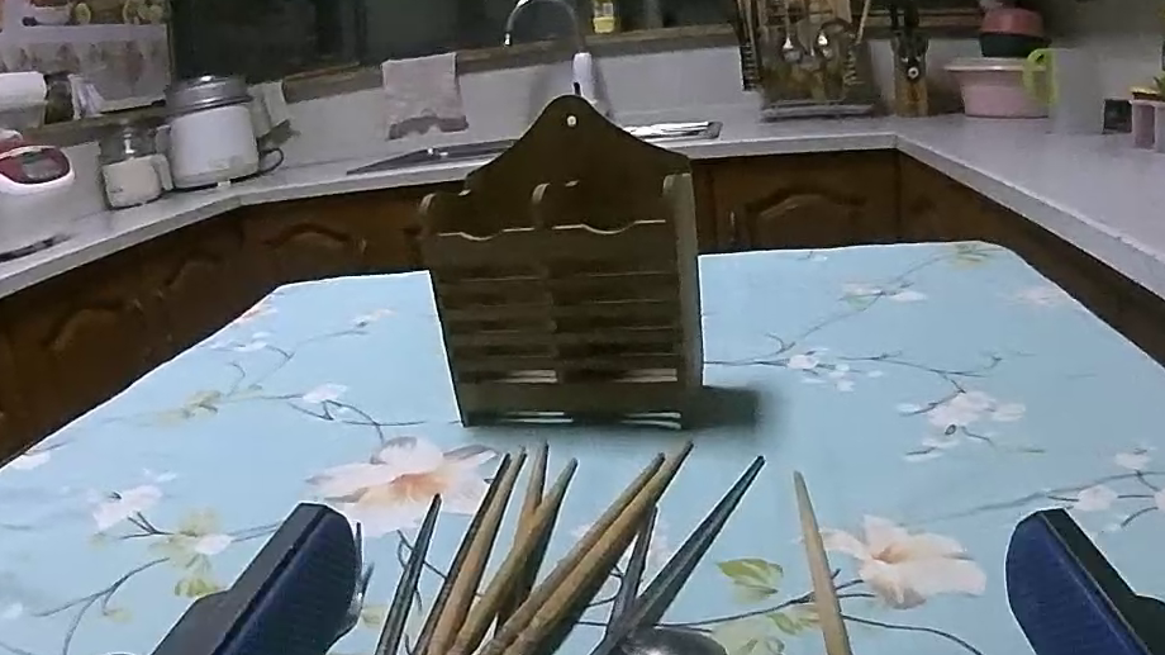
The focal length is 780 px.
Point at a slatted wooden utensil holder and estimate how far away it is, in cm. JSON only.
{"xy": [559, 259], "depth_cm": 41.6}
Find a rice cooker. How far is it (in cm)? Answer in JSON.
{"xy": [214, 145], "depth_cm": 176.8}
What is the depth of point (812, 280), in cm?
68.4
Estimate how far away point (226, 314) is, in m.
1.501
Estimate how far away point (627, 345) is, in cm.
42.7
